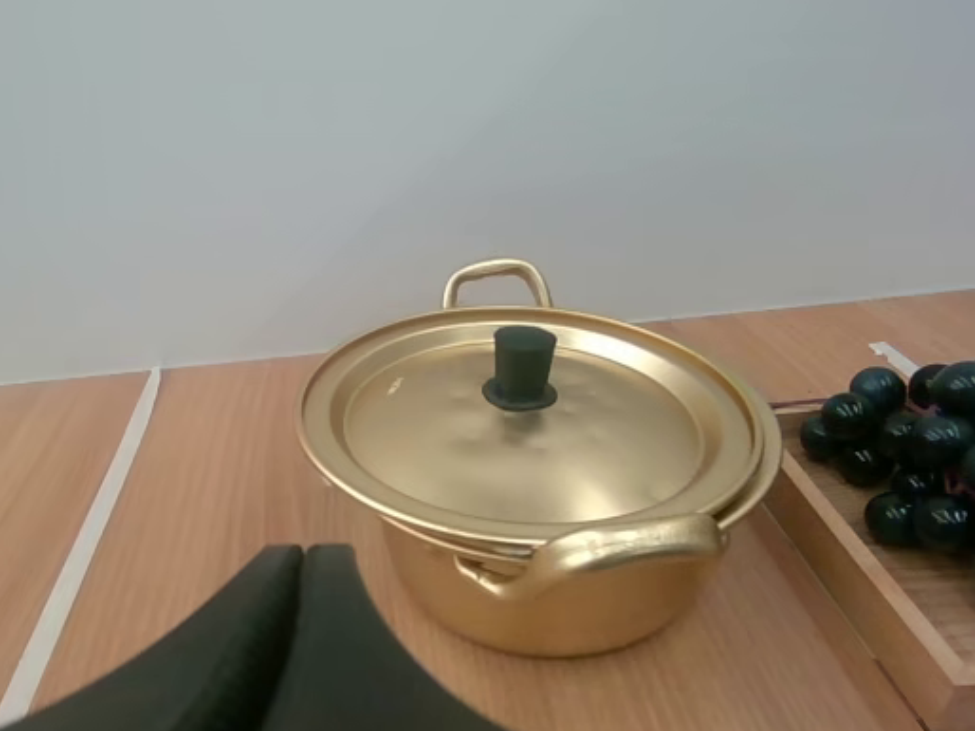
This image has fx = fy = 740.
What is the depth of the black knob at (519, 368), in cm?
27.3
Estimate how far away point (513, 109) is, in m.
0.421
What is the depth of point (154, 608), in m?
0.311
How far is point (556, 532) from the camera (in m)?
0.214
